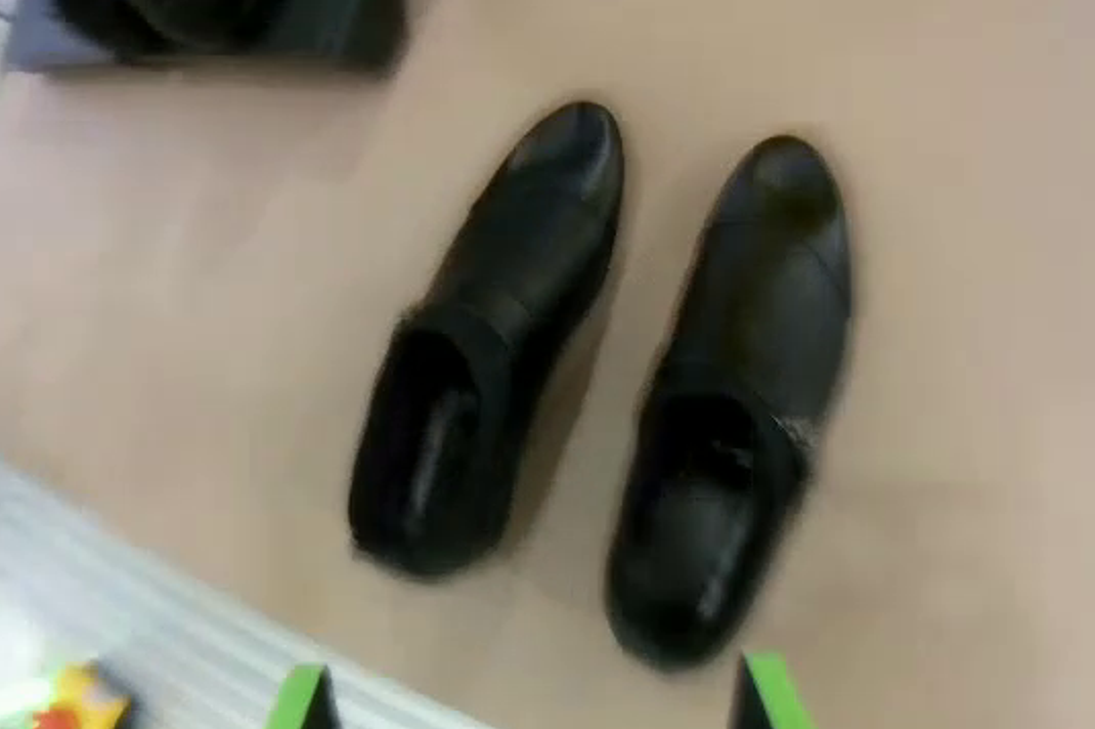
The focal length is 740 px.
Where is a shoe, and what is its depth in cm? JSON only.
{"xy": [471, 355], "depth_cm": 31.9}
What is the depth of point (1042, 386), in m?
0.332
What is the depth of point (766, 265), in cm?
33.0
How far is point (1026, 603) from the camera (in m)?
0.330
